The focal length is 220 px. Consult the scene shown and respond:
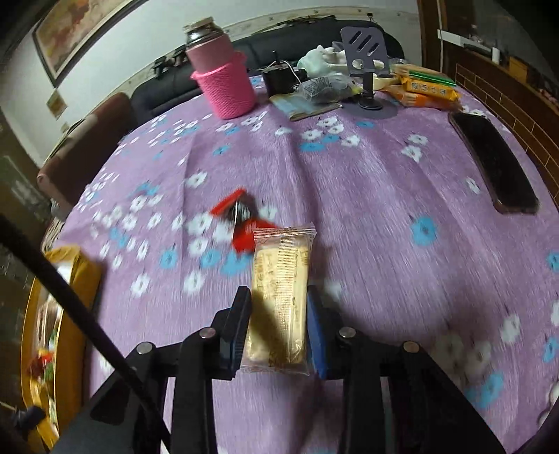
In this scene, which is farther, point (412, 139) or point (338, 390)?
point (412, 139)

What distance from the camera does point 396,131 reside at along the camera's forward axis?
0.196m

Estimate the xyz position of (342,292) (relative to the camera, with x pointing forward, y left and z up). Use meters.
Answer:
(0.129, -0.041, -0.036)

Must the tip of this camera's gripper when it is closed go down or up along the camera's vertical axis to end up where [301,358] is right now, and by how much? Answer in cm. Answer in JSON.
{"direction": "down", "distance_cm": 2.7}

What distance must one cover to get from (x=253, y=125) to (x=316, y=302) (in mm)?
261

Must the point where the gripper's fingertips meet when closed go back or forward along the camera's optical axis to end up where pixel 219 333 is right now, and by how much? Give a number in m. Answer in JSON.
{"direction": "back", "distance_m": 0.050}

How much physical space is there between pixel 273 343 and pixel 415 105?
329 millimetres

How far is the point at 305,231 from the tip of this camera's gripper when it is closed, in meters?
0.043

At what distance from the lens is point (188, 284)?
16.1 centimetres

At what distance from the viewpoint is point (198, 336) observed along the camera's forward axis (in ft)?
0.246

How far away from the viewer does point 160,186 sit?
24.4 cm

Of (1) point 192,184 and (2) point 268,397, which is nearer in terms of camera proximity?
(2) point 268,397

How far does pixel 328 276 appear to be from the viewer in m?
0.137

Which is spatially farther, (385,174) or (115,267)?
(115,267)

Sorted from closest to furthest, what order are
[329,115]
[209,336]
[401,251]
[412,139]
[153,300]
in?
[209,336]
[401,251]
[153,300]
[412,139]
[329,115]

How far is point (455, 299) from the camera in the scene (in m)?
0.100

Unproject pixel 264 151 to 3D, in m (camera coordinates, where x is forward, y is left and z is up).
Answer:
(0.221, 0.014, 0.092)

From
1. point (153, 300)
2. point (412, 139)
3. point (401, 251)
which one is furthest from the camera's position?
point (412, 139)

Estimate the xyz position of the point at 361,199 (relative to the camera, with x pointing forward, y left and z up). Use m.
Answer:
(0.160, -0.067, 0.029)

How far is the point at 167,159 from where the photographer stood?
0.959ft

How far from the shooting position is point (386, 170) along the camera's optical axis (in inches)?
6.53

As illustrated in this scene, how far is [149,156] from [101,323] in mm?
302

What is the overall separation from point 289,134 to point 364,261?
15.7 centimetres

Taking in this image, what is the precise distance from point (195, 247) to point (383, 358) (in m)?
0.163

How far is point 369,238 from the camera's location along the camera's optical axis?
142 millimetres

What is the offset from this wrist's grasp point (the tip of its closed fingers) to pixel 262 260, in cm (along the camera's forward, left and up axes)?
(0.1, 1.0, 2.2)

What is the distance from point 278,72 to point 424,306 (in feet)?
1.223
